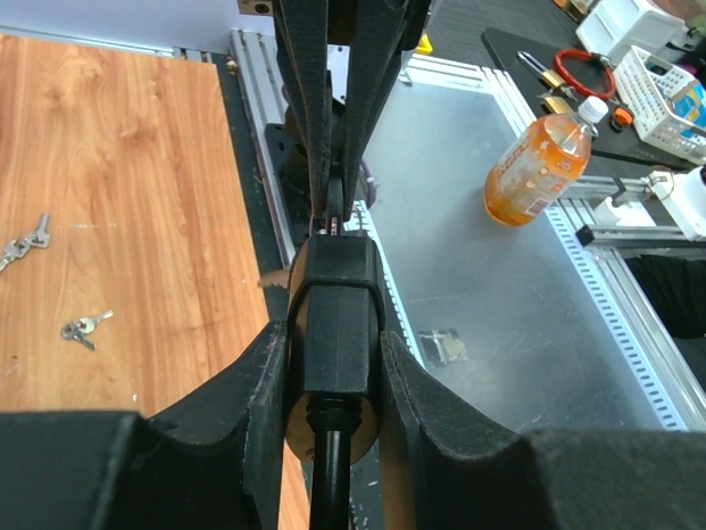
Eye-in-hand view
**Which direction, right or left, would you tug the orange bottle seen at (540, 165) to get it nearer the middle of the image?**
left

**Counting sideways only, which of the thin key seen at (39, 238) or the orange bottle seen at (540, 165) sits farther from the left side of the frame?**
the orange bottle

